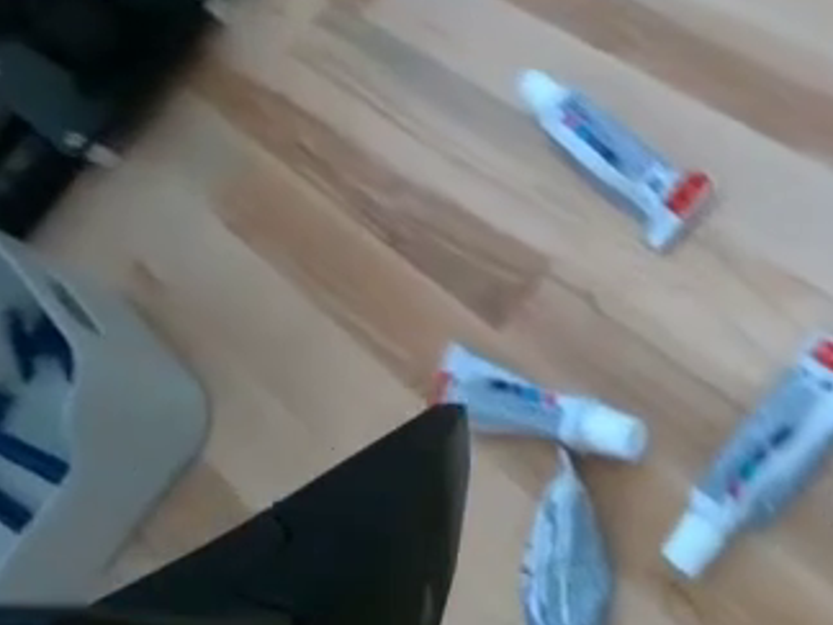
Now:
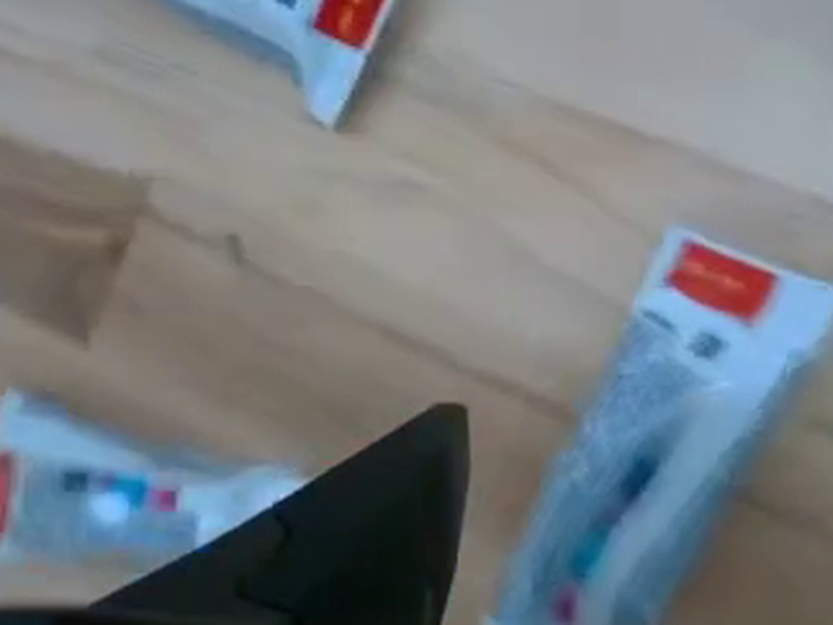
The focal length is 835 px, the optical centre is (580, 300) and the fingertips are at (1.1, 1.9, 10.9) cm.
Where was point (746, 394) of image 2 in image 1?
out of view
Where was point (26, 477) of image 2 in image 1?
[467, 380]
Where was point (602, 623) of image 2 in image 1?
[748, 503]
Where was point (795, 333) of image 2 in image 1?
out of view
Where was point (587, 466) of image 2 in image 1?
[758, 427]
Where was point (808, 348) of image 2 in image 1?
out of view
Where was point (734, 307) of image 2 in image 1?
out of view
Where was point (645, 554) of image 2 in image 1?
[776, 475]
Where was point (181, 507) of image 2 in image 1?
[557, 404]
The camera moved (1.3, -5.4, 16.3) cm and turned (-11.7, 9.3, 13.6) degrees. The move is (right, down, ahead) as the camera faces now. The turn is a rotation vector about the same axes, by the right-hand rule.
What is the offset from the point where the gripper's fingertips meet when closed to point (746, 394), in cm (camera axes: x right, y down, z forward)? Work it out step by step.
Same point in image 1: out of view, so can't triangulate
Estimated depth ≈ 13.3 cm
Right of the camera = (x - centre x) * depth / focal length = (746 - 580) * 13.3 / 835 = 2.6 cm
Down from the camera = (y - centre y) * depth / focal length = (394 - 300) * 13.3 / 835 = 1.5 cm
From the fingertips = (right, down, depth) - fingertips = (2.6, 1.5, 13.3) - (1.1, 1.9, 10.9) = (1.5, -0.4, 2.4) cm
If I closed now, would that point be between the fingertips? no
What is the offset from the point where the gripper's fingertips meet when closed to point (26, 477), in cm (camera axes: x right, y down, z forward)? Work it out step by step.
Same point in image 1: (467, 380)
Lens distortion: small
With the camera's turn undone = (467, 380) rotated by (11.7, -9.3, -13.6) degrees = (328, 252)
Disparity in x = 328 - 26 = 302 px
Pixels from centre = 328 - 580 = -252 px
Depth = (focal length * move right - pixels from centre * move ahead) / disparity = (835 * 1.3 - (-252) * 16.3) / 302 = (1085.5 - (-4107.6)) / 302 = 5193.1 / 302 = 17.2 cm
Right of the camera = (x - centre x) * depth / focal length = (26 - 580) * 17.2 / 835 = -11.4 cm
Down from the camera = (y - centre y) * depth / focal length = (477 - 300) * 17.2 / 835 = 3.6 cm
From the fingertips = (right, down, depth) - fingertips = (-11.4, 3.6, 17.2) - (1.1, 1.9, 10.9) = (-12.5, 1.7, 6.3) cm
If I closed now, would that point be between the fingertips? no
